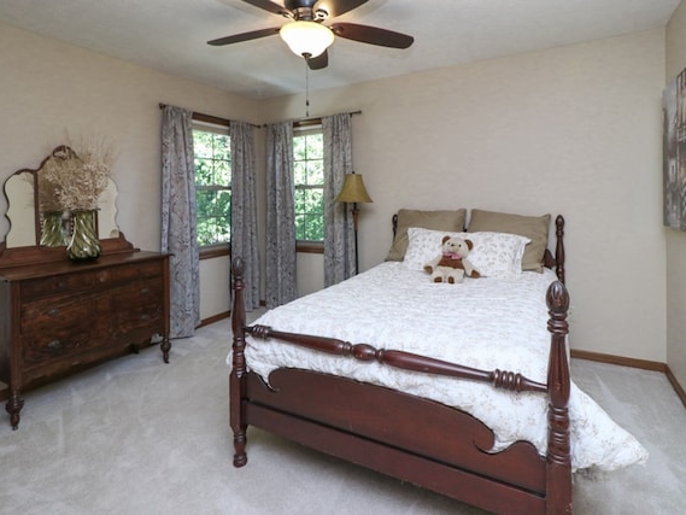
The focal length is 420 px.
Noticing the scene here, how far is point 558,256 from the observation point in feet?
11.2

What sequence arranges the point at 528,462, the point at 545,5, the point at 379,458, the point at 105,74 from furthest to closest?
1. the point at 105,74
2. the point at 545,5
3. the point at 379,458
4. the point at 528,462

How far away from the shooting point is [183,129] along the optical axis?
401 cm

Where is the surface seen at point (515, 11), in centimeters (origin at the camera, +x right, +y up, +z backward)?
(112, 160, -271)

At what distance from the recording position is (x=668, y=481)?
191cm

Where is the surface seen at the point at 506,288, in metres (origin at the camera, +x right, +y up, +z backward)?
(1.02, -0.20, -2.59)

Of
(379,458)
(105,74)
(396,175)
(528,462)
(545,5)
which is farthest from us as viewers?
(396,175)

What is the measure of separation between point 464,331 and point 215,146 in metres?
3.71

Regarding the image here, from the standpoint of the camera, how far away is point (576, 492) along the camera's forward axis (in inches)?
73.1

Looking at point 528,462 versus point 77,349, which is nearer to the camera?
point 528,462

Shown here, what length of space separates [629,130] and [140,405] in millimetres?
4027

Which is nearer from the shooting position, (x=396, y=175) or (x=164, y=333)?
(x=164, y=333)

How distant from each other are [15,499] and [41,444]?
49 centimetres

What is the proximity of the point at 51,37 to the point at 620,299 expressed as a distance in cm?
476

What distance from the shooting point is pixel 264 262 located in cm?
514

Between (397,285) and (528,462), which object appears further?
(397,285)

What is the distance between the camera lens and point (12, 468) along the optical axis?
2080 millimetres

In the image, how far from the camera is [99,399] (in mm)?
2824

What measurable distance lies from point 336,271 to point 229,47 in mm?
2310

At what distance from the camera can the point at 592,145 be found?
10.7ft

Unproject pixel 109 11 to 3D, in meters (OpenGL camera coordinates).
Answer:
(-1.50, 1.57, -2.66)

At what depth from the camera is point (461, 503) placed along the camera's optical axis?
1808mm

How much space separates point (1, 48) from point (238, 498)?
3239mm
